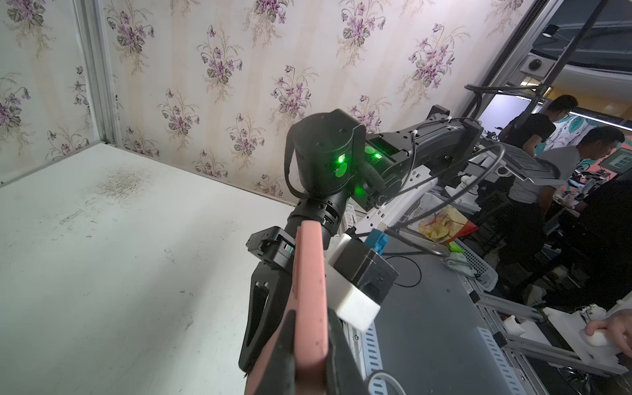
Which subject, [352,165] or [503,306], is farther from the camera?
[503,306]

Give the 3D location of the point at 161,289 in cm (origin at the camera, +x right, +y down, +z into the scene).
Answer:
(-28.6, 16.8, 42.0)

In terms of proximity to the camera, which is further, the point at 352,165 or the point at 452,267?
the point at 452,267

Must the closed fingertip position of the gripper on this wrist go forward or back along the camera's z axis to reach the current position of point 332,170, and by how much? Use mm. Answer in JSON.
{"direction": "forward", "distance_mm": 139}

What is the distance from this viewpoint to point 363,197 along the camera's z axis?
302 mm

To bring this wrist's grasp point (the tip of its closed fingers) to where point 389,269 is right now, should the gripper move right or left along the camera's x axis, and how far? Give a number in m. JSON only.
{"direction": "right", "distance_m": 0.055}

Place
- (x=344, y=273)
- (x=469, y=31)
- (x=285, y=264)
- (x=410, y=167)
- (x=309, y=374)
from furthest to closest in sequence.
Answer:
(x=469, y=31)
(x=410, y=167)
(x=285, y=264)
(x=344, y=273)
(x=309, y=374)

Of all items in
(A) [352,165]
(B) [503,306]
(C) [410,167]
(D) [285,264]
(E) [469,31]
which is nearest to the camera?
(D) [285,264]

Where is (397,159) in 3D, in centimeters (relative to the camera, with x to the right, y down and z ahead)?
(11.7, -4.5, 30.4)

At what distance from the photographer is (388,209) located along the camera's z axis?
47.8 centimetres

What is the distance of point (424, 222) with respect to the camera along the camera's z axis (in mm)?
868

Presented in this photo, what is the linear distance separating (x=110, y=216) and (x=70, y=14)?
482 mm

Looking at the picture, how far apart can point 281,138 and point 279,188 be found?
0.593 feet

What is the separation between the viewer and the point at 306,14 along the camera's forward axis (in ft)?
1.876

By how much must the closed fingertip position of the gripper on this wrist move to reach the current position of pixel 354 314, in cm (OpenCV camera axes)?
(2.7, 2.2, 4.8)

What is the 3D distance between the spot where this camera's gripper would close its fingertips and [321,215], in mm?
163

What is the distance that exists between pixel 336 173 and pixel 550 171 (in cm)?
89.9

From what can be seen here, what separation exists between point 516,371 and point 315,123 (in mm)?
766

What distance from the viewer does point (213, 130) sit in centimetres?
73.1

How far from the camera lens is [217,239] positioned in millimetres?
548

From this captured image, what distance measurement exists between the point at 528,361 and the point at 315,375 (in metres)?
0.877

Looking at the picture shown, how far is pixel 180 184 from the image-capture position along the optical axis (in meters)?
0.652

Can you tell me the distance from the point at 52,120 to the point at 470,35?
1.102 meters

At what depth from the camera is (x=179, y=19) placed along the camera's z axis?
1.913 feet

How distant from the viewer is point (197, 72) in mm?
646

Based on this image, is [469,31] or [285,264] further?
[469,31]

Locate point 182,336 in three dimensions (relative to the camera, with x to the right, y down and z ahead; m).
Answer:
(-0.221, 0.225, 0.376)
